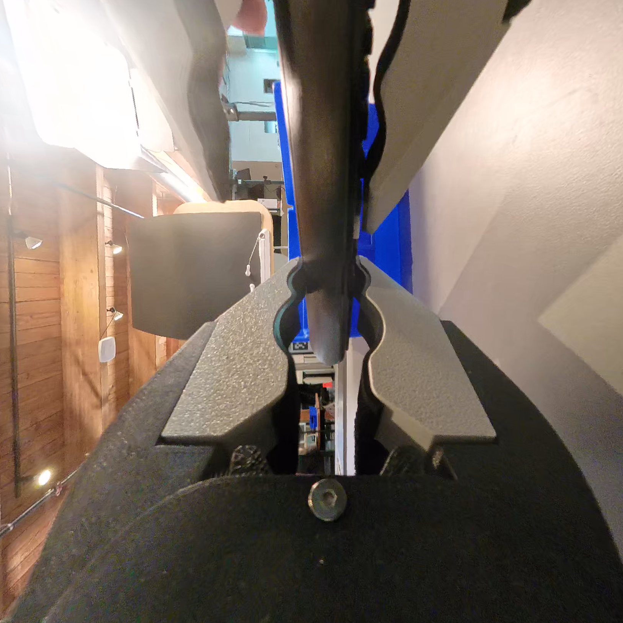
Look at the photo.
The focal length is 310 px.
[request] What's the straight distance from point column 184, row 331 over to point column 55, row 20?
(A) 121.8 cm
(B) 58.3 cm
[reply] B
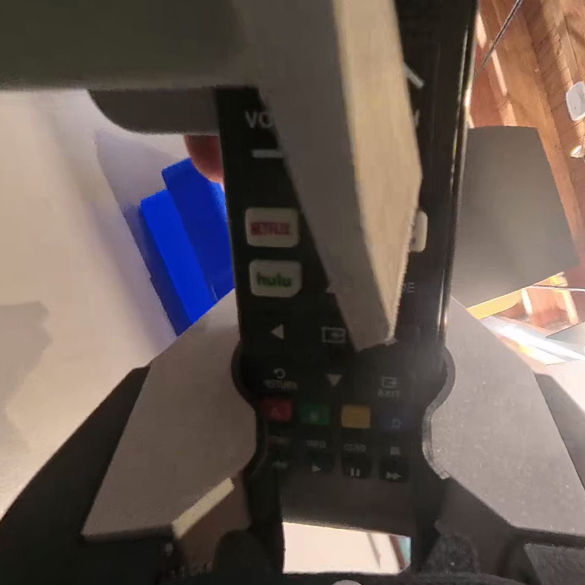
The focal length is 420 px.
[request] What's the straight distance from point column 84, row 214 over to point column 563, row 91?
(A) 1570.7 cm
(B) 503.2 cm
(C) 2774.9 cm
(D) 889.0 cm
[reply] B
